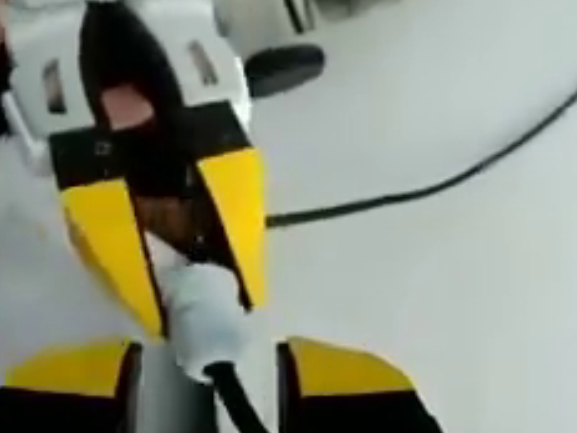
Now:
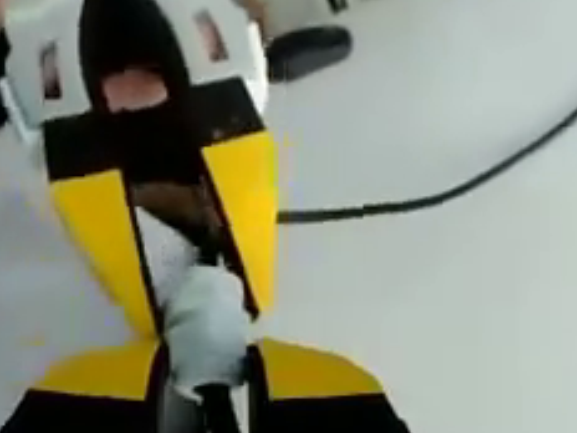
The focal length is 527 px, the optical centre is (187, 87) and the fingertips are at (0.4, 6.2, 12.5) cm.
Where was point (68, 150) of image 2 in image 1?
[72, 160]
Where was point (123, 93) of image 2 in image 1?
[116, 109]
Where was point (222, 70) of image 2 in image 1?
[212, 94]
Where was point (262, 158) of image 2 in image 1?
[251, 170]
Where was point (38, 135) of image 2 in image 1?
[45, 146]
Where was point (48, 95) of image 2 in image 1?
[52, 110]
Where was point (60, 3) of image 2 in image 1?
[62, 25]
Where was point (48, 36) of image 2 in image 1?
[51, 54]
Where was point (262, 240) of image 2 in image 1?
[253, 242]
